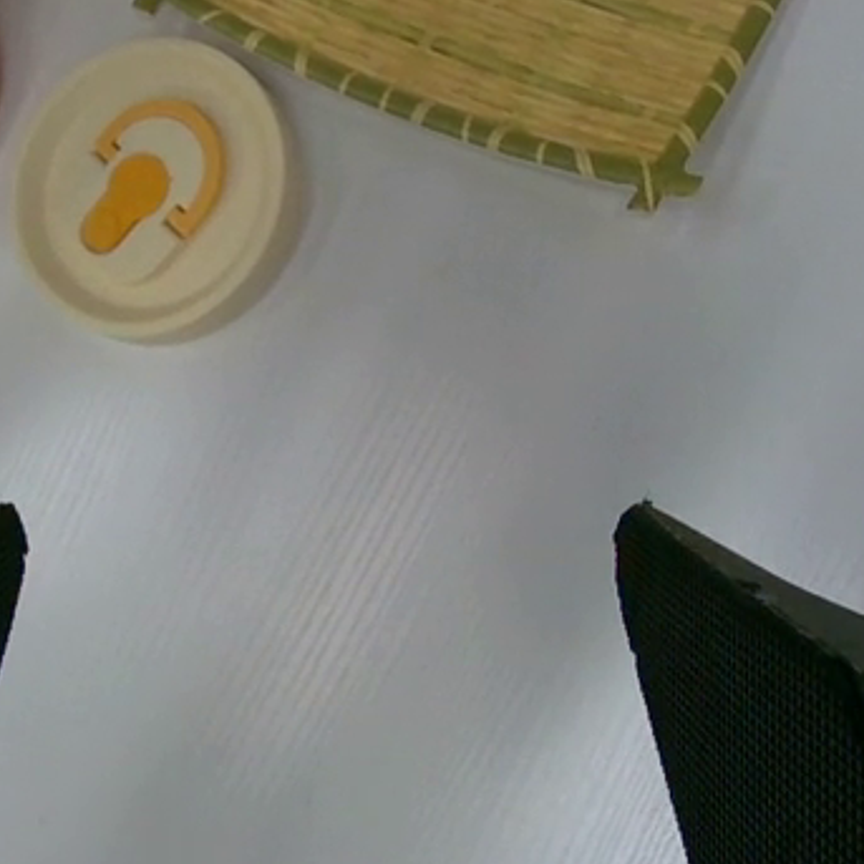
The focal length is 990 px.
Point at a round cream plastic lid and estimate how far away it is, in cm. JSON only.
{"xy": [154, 200], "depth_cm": 36.5}
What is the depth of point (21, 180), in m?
0.38
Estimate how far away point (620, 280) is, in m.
0.33
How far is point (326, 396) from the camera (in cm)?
35.8
